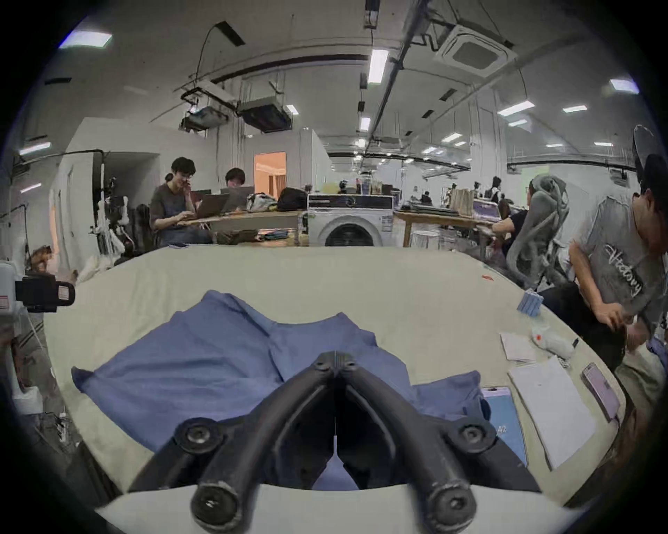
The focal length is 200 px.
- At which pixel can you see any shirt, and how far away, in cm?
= (202, 354), 28 centimetres
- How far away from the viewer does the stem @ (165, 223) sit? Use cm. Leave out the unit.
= can't see any stem
